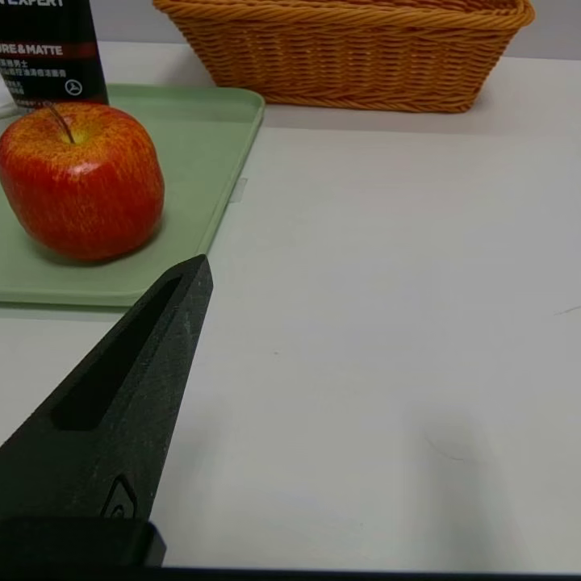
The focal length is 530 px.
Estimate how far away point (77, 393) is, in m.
0.079
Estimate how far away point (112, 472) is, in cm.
7.1
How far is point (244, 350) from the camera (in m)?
0.248
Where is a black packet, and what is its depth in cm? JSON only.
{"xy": [39, 31], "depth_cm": 29.9}
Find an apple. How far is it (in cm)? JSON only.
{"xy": [74, 154], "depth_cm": 24.5}
